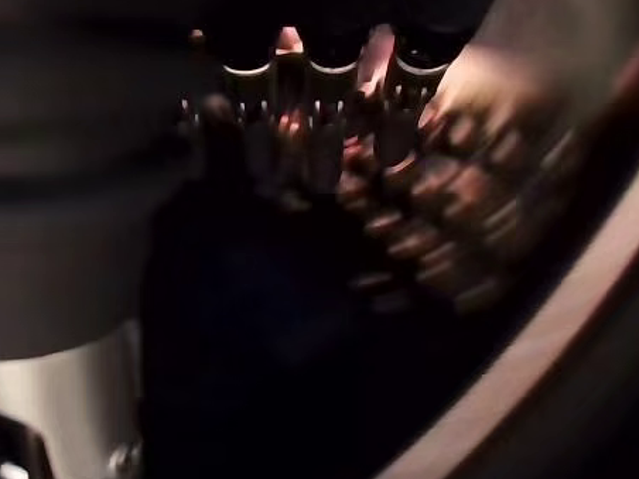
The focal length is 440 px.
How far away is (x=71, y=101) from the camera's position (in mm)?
49

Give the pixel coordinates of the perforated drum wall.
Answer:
(474,218)

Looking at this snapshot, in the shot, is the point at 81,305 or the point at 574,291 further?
the point at 574,291

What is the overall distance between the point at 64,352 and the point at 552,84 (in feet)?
0.464

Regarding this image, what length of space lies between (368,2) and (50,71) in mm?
49

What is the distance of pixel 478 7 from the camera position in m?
0.079

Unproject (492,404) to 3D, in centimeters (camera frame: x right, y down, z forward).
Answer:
(3.0, 2.9, 8.0)

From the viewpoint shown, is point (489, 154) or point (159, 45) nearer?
point (159, 45)

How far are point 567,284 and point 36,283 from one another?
0.298ft

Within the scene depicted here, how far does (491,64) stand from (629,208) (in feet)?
0.238

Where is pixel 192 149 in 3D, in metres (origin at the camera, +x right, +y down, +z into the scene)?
(-0.019, -0.013, 0.066)

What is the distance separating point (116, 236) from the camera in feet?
0.198

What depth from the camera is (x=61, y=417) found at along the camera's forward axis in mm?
67

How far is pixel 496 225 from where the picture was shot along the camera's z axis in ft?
0.462

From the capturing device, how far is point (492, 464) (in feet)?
0.254

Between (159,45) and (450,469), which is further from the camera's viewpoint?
(450,469)

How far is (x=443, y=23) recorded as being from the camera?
0.262 feet

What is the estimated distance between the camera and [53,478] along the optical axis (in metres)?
0.072
